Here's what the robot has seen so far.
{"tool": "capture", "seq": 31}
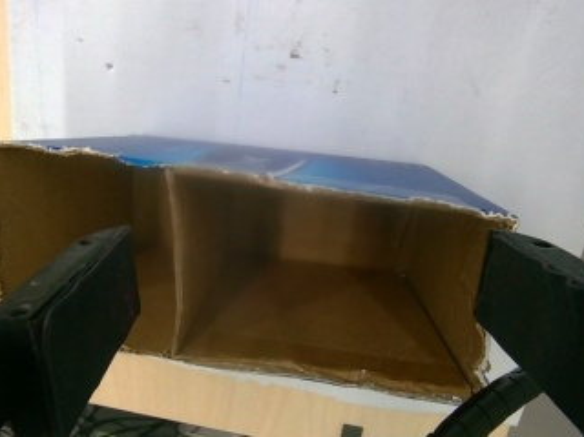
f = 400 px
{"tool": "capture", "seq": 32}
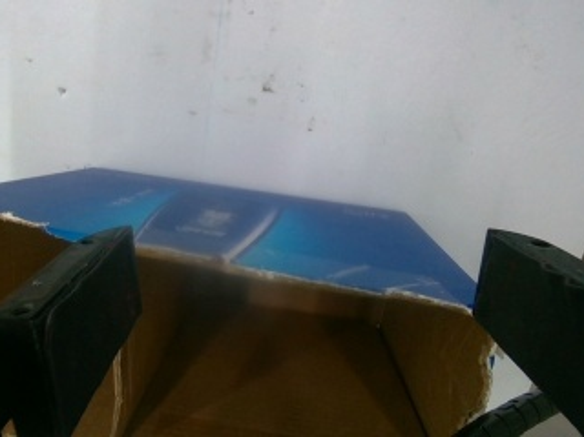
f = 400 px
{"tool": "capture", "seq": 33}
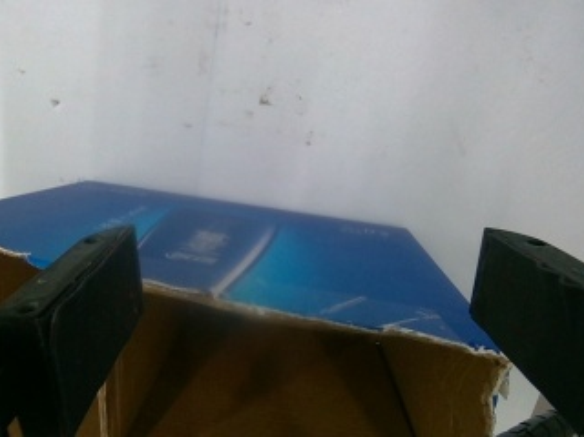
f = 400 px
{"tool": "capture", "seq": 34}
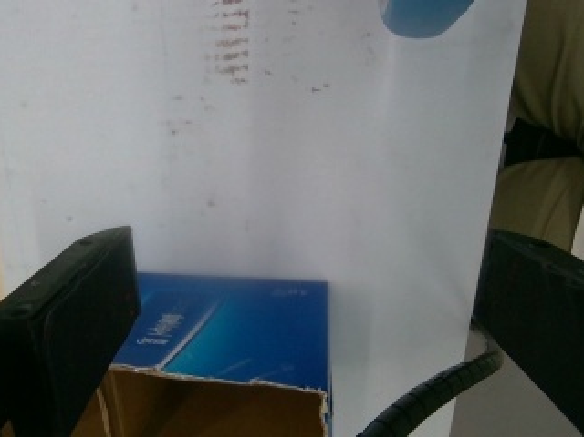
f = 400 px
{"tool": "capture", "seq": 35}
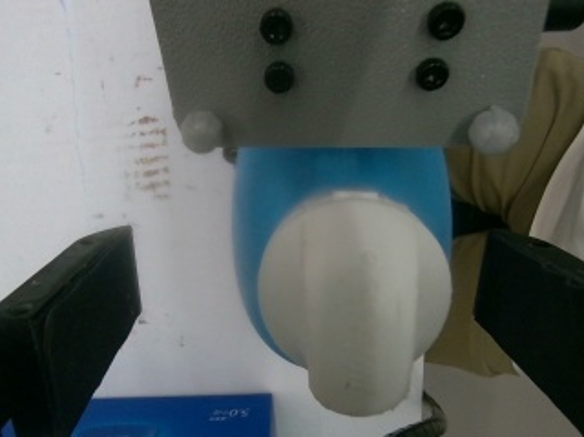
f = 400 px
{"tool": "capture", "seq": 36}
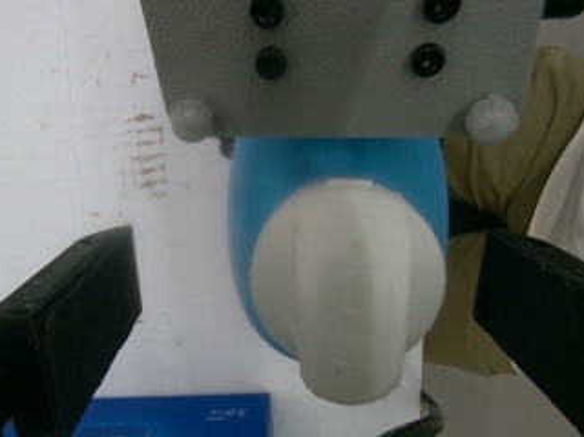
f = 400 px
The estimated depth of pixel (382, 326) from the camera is 0.087 metres.
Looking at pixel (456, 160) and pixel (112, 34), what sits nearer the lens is pixel (112, 34).
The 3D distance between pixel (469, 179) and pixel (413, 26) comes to 0.453 metres.
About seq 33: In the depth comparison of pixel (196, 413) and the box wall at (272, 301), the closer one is the box wall at (272, 301).
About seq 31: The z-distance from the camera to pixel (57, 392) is 0.060 metres.
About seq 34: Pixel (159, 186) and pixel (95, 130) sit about 0.083 metres from each other.
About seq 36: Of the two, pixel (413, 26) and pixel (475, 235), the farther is pixel (475, 235).
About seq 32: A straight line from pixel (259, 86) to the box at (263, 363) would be 0.190 metres long.
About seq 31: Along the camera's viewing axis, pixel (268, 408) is 0.418 metres out.
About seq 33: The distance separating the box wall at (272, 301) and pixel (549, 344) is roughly 0.086 metres.
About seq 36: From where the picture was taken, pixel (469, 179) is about 0.475 metres away.
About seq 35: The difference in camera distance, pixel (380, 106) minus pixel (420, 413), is -0.311 metres.
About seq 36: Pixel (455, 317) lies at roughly 0.475 metres from the camera.
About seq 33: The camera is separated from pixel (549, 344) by 0.076 metres.
